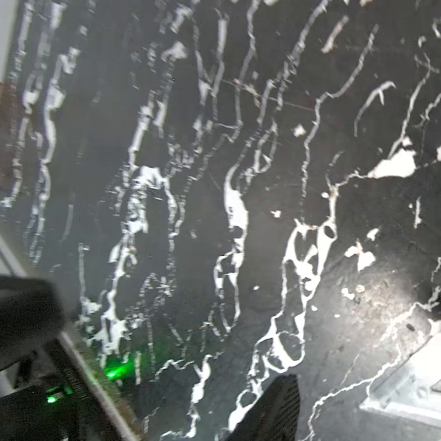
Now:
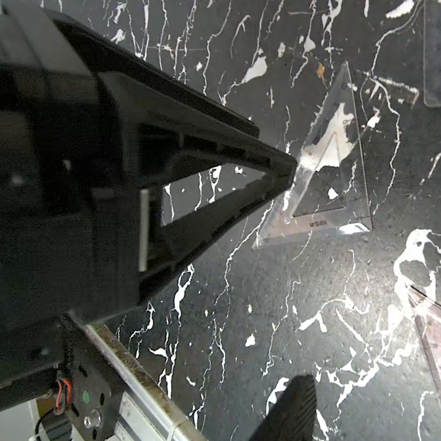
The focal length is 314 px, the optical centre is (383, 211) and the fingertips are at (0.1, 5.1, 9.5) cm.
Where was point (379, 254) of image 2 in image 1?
out of view
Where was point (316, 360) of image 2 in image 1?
out of view
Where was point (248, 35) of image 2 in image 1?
[389, 111]
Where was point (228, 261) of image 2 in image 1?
[317, 405]
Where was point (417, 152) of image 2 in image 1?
out of view
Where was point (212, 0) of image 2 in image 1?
[332, 44]
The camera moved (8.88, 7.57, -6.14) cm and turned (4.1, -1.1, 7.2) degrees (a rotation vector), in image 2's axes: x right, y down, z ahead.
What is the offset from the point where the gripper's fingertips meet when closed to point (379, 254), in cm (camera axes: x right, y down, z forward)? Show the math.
Same point in image 1: out of view, so can't triangulate
Depth by eye ≈ 16.8 cm
Right of the camera ≈ -0.2 cm
Down from the camera ≈ 2.1 cm
Offset = (right, down, depth) − fingertips = (-0.2, 2.1, 16.8) − (0.1, 5.1, 9.5) = (-0.3, -3.0, 7.3) cm
Between the fingers? no
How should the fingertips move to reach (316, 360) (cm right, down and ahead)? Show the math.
Same point in image 1: out of view, so can't triangulate
Depth by eye ≈ 18.6 cm
Right of the camera ≈ -4.0 cm
Down from the camera ≈ 8.2 cm
Offset = (right, down, depth) − fingertips = (-4.0, 8.2, 18.6) − (0.1, 5.1, 9.5) = (-4.1, 3.1, 9.1) cm
Between the fingers? no
